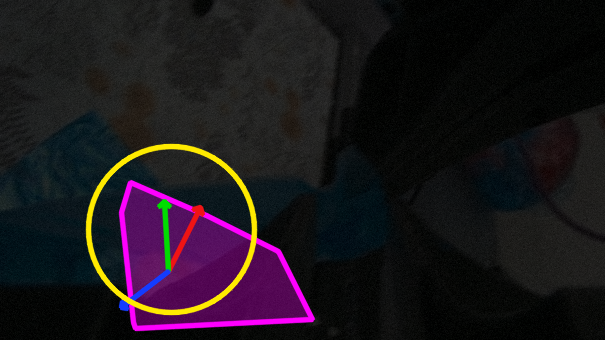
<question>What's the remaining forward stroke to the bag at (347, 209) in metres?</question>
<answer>Approximately 0.005 metres</answer>
